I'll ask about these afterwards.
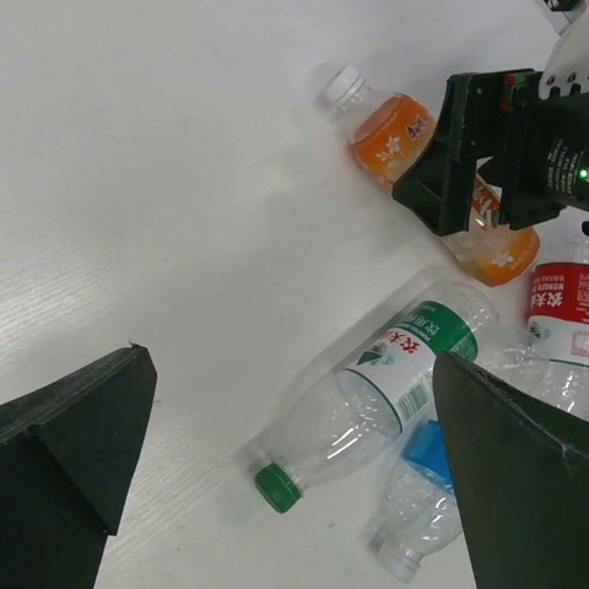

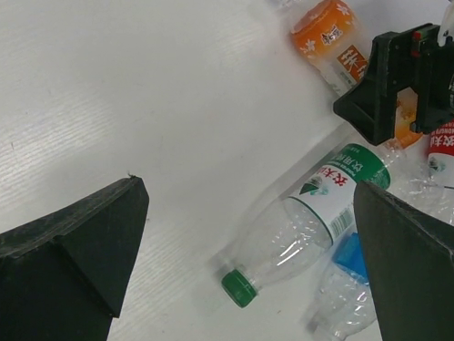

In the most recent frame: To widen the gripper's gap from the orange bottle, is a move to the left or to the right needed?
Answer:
left
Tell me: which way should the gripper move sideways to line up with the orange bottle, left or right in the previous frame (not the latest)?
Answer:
right
